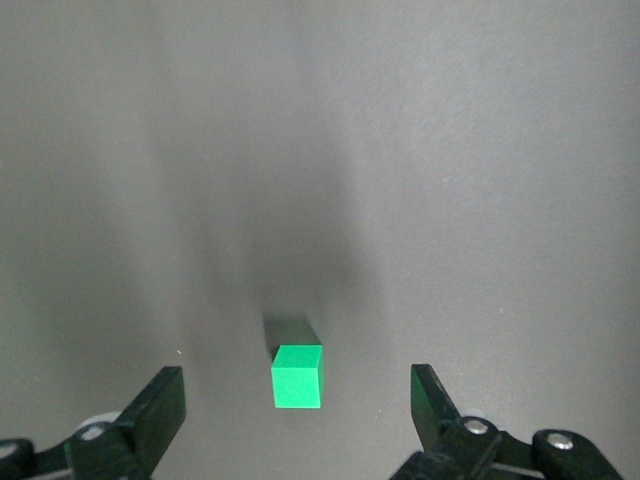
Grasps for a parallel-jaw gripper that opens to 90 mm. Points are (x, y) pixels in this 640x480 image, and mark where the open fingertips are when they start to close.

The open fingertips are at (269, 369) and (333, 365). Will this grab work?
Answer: Yes

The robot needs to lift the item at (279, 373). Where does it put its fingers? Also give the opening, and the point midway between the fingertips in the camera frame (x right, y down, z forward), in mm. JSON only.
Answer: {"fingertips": [[266, 369], [336, 369]], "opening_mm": 57, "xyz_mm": [-18, 101, 314]}

